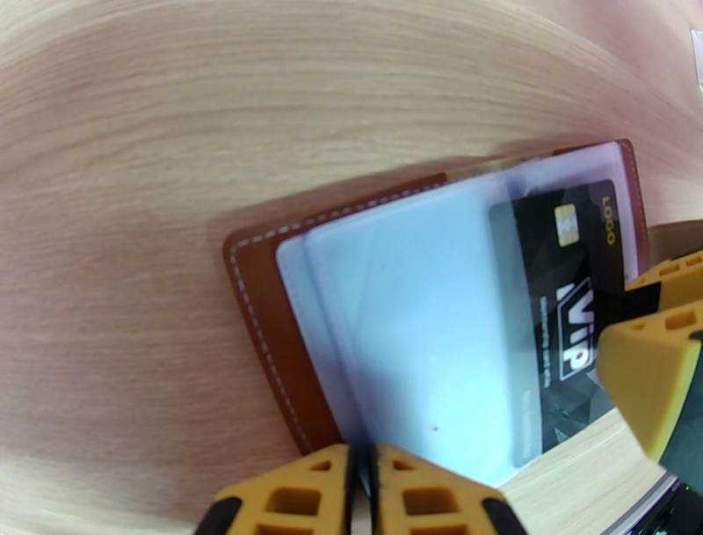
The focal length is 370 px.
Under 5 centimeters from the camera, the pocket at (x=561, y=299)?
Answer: No
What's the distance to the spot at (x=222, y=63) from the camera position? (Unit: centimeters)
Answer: About 7.6 centimeters
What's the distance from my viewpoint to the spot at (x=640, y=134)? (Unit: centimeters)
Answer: About 12.3 centimeters
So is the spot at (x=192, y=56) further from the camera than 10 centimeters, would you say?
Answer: No
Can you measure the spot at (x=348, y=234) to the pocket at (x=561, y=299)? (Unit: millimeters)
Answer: About 66 millimeters
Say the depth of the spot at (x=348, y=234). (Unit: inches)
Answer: About 3.3 inches
